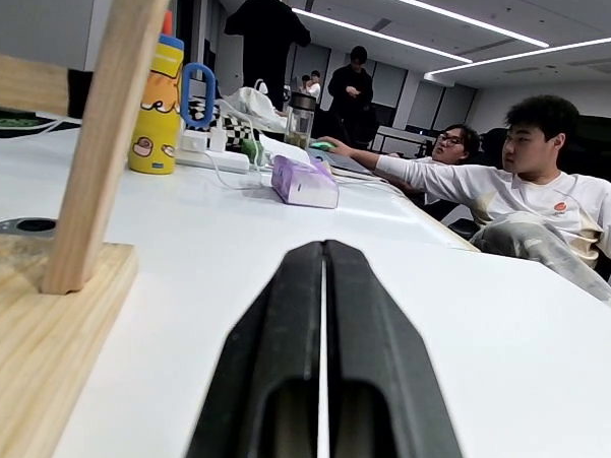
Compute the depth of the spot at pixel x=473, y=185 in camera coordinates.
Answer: About 115.6 centimeters
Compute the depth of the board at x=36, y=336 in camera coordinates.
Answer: About 14.2 centimeters
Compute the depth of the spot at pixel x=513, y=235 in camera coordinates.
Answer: About 63.3 centimeters
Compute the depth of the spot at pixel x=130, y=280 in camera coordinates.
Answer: About 21.8 centimeters
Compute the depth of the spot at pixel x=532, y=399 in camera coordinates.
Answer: About 19.5 centimeters
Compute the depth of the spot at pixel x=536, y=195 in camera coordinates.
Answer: About 99.0 centimeters
